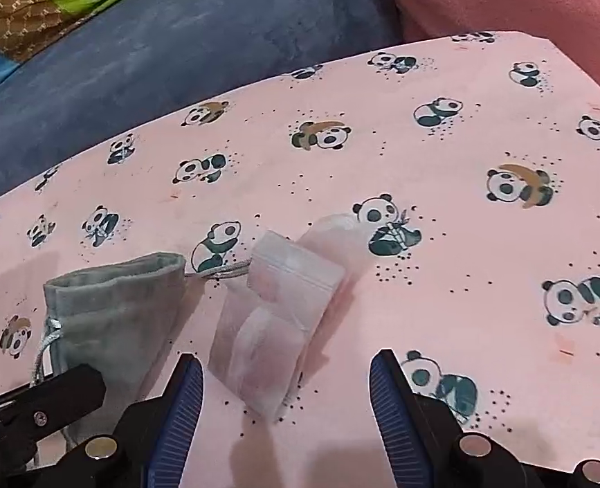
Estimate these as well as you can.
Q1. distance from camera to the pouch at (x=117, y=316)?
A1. About 16.5 cm.

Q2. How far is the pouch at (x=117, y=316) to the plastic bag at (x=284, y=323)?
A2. About 7.3 cm.

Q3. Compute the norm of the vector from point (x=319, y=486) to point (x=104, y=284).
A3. About 11.5 cm.

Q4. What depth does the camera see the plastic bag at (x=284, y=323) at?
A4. About 14.5 cm.

